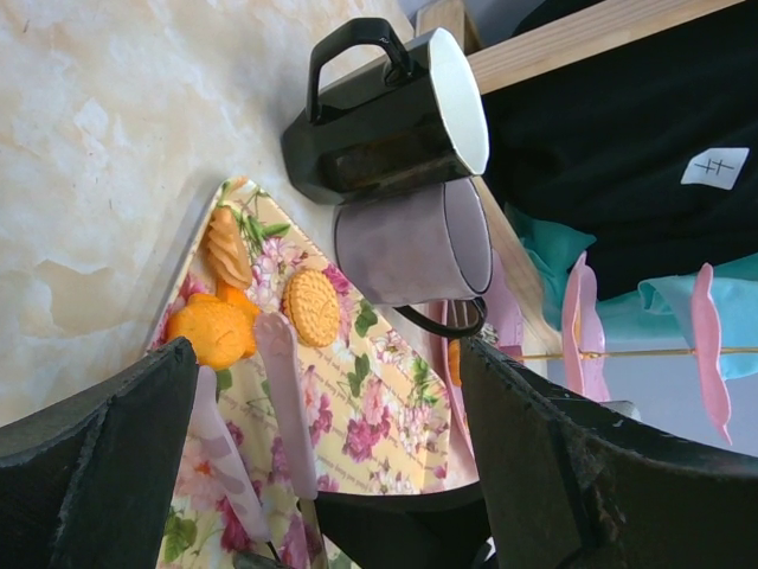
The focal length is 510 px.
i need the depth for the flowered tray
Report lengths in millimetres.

Around 369 millimeters.

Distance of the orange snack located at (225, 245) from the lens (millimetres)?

I'd estimate 253 millimeters.

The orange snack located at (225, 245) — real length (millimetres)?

Roughly 39 millimeters.

